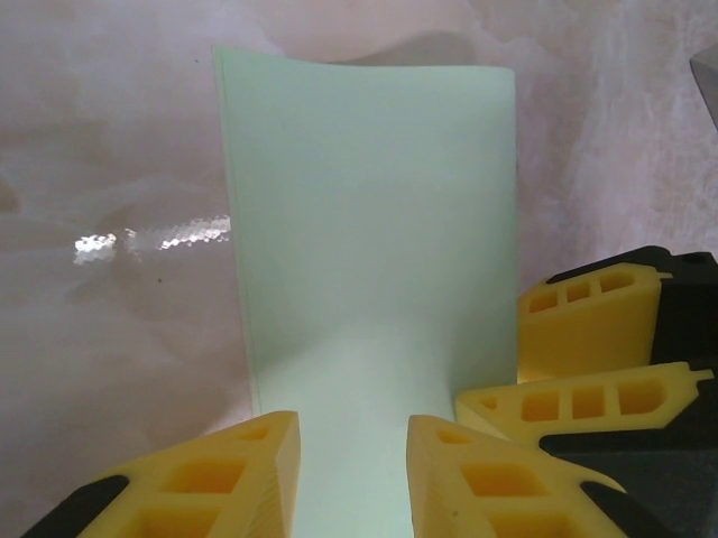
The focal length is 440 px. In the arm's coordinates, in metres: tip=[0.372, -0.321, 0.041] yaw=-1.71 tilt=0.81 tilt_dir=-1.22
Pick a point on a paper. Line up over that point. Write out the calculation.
Paper: pixel (373, 174)
Going straight down, the gripper lands at: (294, 402)
Gap right in the picture ~ 0.025 m
Gap up in the picture ~ 0.057 m
Picture right, in the arm's axes = (cos(yaw), sin(yaw)) = (cos(-1.71), sin(-1.71)) = (-0.139, -0.990)
Picture up, in the arm's axes = (-sin(yaw), cos(yaw)) = (0.990, -0.139)
Move = gap right * picture right + gap up * picture up = 0.025 * (-0.139, -0.990) + 0.057 * (0.990, -0.139) = (0.053, -0.033) m
New position = tip + move = (0.372, -0.321) + (0.053, -0.033) = (0.425, -0.354) m
Length of the move = sqrt(0.053**2 + (-0.033)**2) = 0.062 m
Lined up before moving (within 0.02 m)? 0.062 >= 0.02, so no
